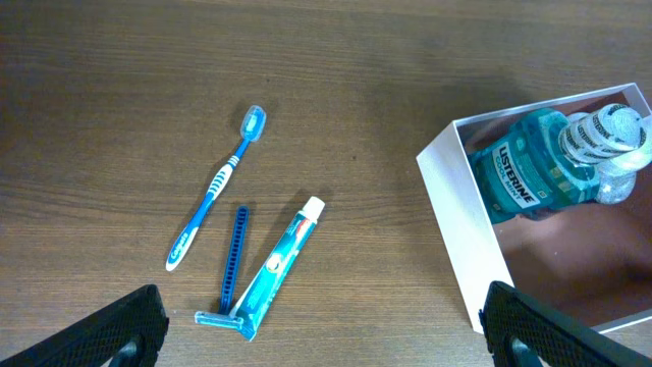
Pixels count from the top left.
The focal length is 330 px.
Tell me the distance between the camera and point (202, 202).
1) 56.3 centimeters
2) 33.2 centimeters
-> 2) 33.2 centimeters
Tell me the distance between the camera and point (255, 104).
1) 37.7 centimeters
2) 76.3 centimeters
3) 9.2 centimeters
4) 18.6 centimeters
-> 1) 37.7 centimeters
Tell me the distance between the camera and point (312, 182).
1) 53.4 centimeters
2) 15.9 centimeters
3) 35.6 centimeters
4) 23.8 centimeters
-> 3) 35.6 centimeters
Tell me the distance between the camera and point (412, 302).
1) 104.4 centimeters
2) 58.8 centimeters
3) 33.1 centimeters
-> 3) 33.1 centimeters
Tell me the distance between the camera and point (34, 302).
1) 30.5 centimeters
2) 73.7 centimeters
3) 47.4 centimeters
4) 19.6 centimeters
-> 1) 30.5 centimeters
Tell me the distance between the camera and point (405, 59).
1) 23.5 centimeters
2) 41.0 centimeters
3) 13.5 centimeters
4) 7.7 centimeters
-> 2) 41.0 centimeters
Estimate the camera's range to point (201, 17).
1) 210.0 centimeters
2) 40.4 centimeters
3) 69.9 centimeters
4) 121.2 centimeters
-> 2) 40.4 centimeters
